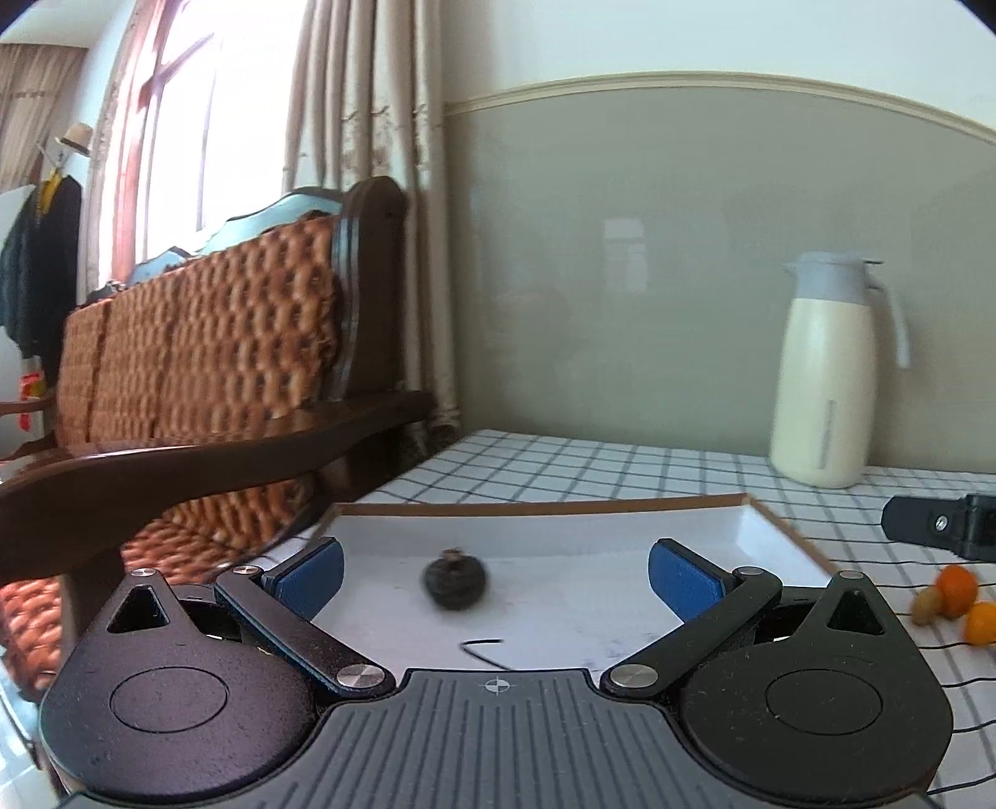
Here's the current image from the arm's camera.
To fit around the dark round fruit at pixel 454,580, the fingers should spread 4.1 centimetres.
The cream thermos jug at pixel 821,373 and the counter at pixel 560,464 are 33.4 centimetres apart.
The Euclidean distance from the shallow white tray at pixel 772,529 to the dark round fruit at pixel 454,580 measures 23.3 centimetres.
